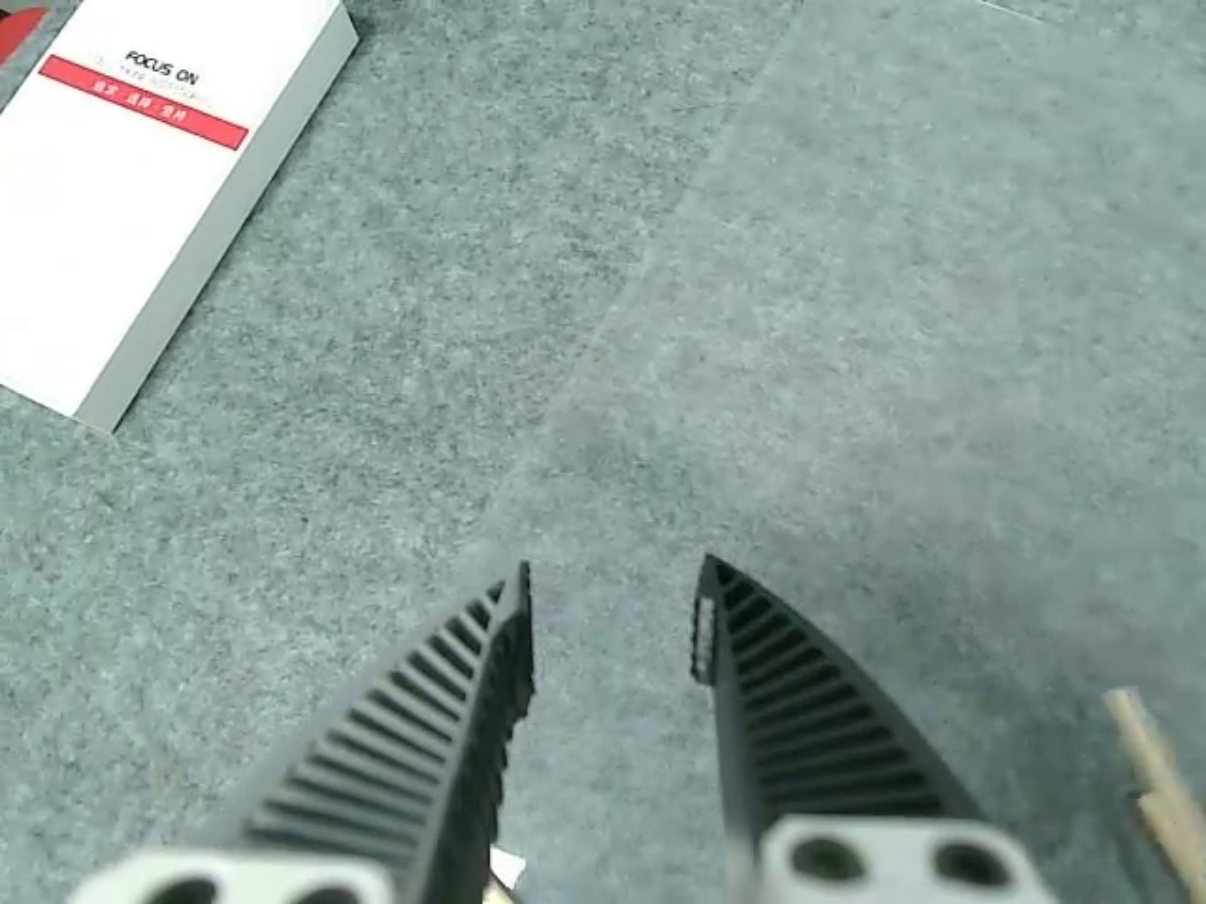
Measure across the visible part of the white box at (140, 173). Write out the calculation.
Physical size ≈ 10.1 cm
Edges: (14, 94), (237, 235)
Size in pixels = sqrt((237 - 14)^2 + (235 - 94)^2) = 264 px
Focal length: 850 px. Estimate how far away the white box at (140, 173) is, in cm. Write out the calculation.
Distance = focal length * physical size / size in pixels = 850 * 10.1 / 264 = 32.5 cm
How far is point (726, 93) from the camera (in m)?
0.318
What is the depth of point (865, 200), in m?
0.302
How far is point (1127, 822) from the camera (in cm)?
24.3
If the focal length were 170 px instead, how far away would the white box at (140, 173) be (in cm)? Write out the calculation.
Distance = focal length * physical size / size in pixels = 170 * 10.1 / 264 = 6.5 cm
